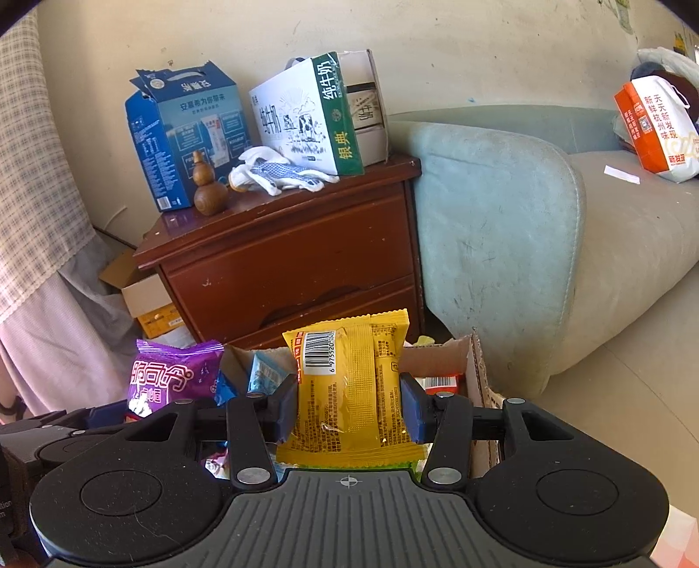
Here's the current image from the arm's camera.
The point at (x=279, y=147) and the yellow packet near (x=349, y=393) sit about 25 in from each other.
Of the yellow packet near (x=349, y=393) and the point at (x=113, y=164), the one nearer the lens is the yellow packet near (x=349, y=393).
Measured in 3D, the distance from the point at (x=176, y=320) to the point at (x=396, y=230) is 20 in.
